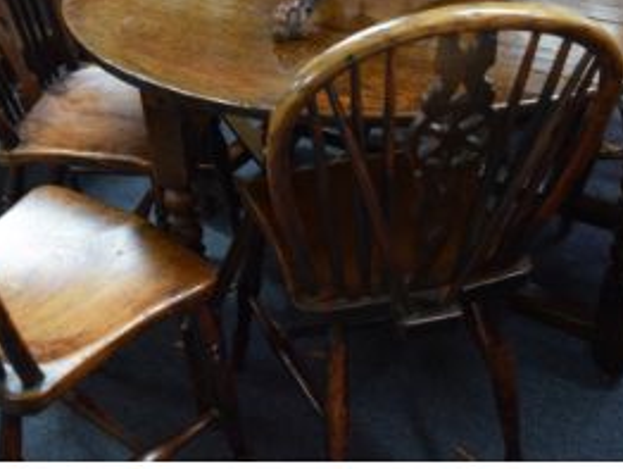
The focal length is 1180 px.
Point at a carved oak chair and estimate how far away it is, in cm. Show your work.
Location: (424, 179)
Endpoints: (238, 360), (562, 13)
Span in pixels = √((562 − 238)² + (360 − 13)²) = 475 px
Physical span ≈ 65.1 cm
Distance from the camera = focal length × physical span / span in pixels = 1180 × 65.1 / 475 = 161.7 cm
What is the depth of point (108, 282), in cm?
177.2
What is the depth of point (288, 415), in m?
2.168
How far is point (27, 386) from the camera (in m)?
1.585
